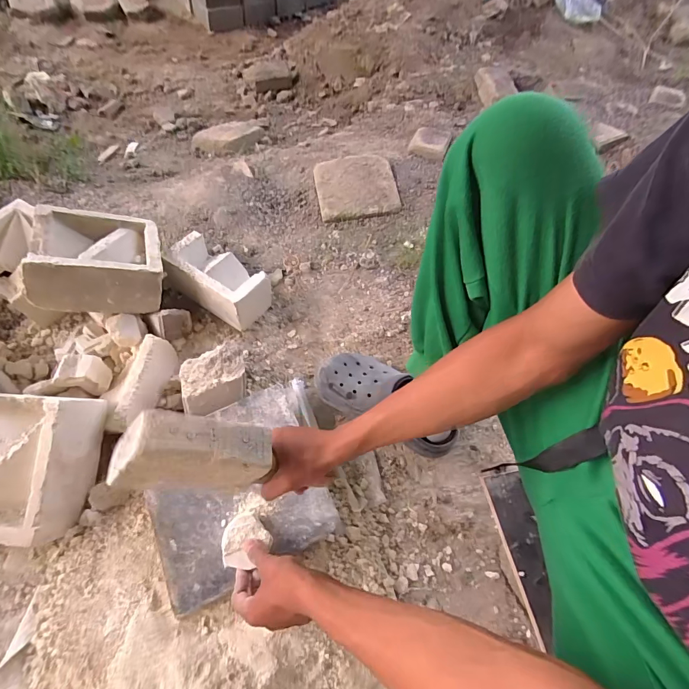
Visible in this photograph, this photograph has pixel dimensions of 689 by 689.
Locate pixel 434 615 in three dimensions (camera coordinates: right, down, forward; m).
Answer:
(0.076, 0.229, 0.312)

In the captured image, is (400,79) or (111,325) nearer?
(111,325)

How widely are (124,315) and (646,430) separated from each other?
0.767 meters

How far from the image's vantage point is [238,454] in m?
0.387

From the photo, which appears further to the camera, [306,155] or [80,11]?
[80,11]

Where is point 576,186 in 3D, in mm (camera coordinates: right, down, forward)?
(204, -139, 323)

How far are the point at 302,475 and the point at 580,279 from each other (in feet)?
1.113

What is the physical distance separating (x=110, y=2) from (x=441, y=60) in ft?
5.304

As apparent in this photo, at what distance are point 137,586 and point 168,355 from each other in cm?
35.7

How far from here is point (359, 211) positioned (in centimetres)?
89.9

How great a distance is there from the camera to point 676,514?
0.241m

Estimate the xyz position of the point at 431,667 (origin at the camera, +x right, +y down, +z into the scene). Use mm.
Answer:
(65, 242, 275)

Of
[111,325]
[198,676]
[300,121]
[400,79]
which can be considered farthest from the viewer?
[300,121]

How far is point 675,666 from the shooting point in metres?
0.240

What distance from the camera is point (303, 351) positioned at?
2.479ft

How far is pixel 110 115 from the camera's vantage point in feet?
4.851

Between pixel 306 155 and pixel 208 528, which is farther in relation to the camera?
pixel 306 155

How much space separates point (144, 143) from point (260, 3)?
1.138m

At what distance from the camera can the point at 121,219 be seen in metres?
0.731

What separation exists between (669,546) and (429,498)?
40.4 centimetres

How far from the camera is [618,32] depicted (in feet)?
4.909

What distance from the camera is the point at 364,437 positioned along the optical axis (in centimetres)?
41.8

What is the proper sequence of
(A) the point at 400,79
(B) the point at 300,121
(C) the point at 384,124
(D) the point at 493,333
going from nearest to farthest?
(D) the point at 493,333 < (C) the point at 384,124 < (A) the point at 400,79 < (B) the point at 300,121
